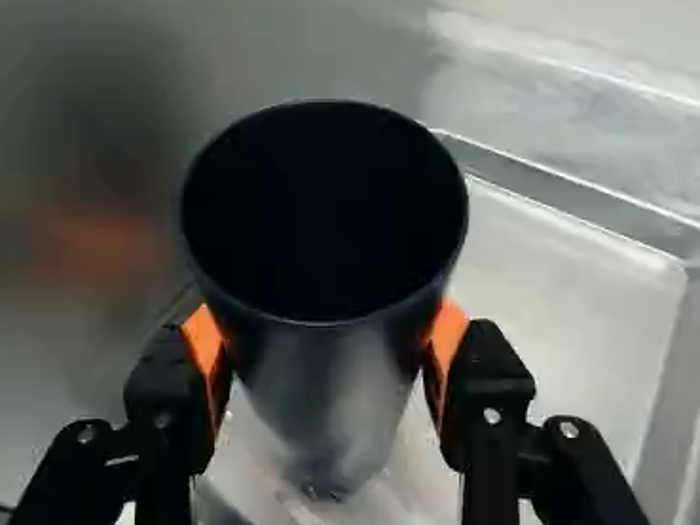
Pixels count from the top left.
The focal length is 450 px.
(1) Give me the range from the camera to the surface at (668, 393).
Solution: 10.5 in
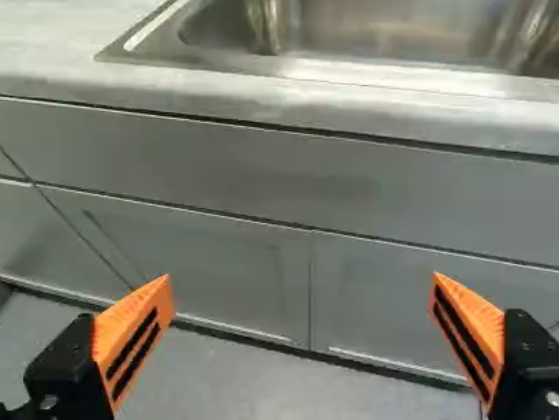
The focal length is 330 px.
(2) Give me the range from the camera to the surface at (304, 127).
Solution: 12.4 in
